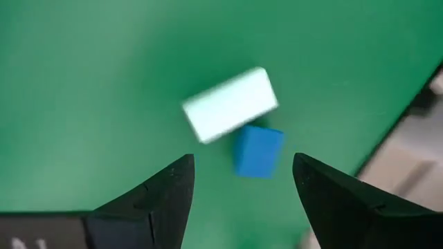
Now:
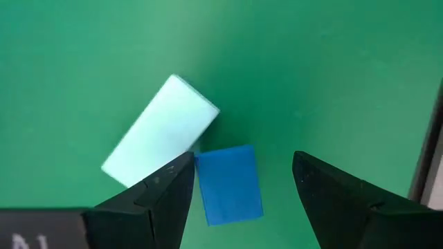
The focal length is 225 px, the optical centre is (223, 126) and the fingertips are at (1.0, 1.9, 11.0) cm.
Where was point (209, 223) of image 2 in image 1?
[239, 171]
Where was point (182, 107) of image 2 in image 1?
[258, 94]
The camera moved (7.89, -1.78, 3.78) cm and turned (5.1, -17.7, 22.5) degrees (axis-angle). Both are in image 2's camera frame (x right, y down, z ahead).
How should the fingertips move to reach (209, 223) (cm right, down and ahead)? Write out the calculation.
In image 1: (239, 171)
Lens distortion: small
Corrected for the turn = (239, 171) rotated by (-5.1, 17.7, -22.5) degrees = (335, 172)
Parallax in x = 335 - 209 = 126 px
Pixels from centre = 335 - 223 = 112 px
Depth = (focal length * move right - pixels from centre * move ahead) / parallax = (225 * 7.89 - 112 * 3.78) / 126 = (1775.25 - 423.36) / 126 = 1351.89 / 126 = 10.7 cm
Right of the camera = (x - centre x) * depth / focal length = (209 - 223) * 10.7 / 225 = -0.7 cm
Down from the camera = (y - centre y) * depth / focal length = (223 - 126) * 10.7 / 225 = 4.6 cm
From the fingertips = (right, down, depth) - fingertips = (-0.7, 4.6, 10.7) - (1.0, 1.9, 11.0) = (-1.7, 2.7, -0.3) cm
Would closing now pinch that exact spot? no
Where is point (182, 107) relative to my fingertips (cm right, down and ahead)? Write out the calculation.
In image 1: (258, 94)
Lens distortion: small
Corrected for the turn = (258, 94) rotated by (-5.1, 17.7, -22.5) degrees = (320, 86)
Parallax in x = 320 - 182 = 138 px
Pixels from centre = 320 - 223 = 97 px
Depth = (focal length * move right - pixels from centre * move ahead) / parallax = (225 * 7.89 - 97 * 3.78) / 138 = (1775.25 - 366.66) / 138 = 1408.59 / 138 = 10.2 cm
Right of the camera = (x - centre x) * depth / focal length = (182 - 223) * 10.2 / 225 = -1.9 cm
Down from the camera = (y - centre y) * depth / focal length = (107 - 126) * 10.2 / 225 = -0.9 cm
From the fingertips = (right, down, depth) - fingertips = (-1.9, -0.9, 10.2) - (1.0, 1.9, 11.0) = (-2.9, -2.8, -0.8) cm
Would closing now pinch that exact spot? no
